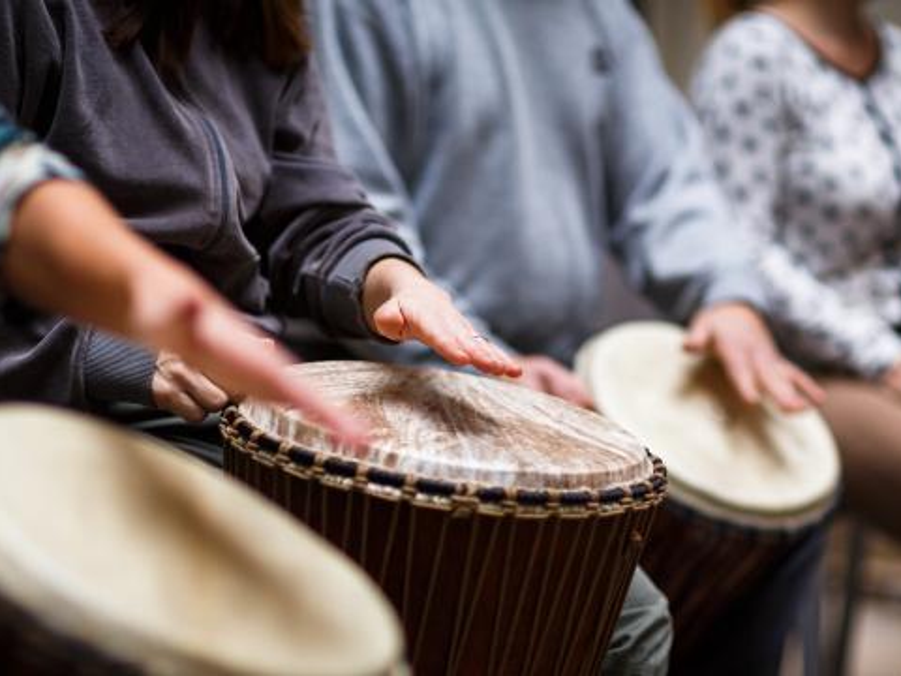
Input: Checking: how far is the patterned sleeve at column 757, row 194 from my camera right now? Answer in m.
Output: 2.35 m
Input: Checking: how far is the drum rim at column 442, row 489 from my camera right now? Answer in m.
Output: 1.37 m
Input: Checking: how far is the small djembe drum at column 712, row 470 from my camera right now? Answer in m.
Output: 1.85 m
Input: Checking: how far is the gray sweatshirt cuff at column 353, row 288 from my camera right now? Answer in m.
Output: 1.64 m
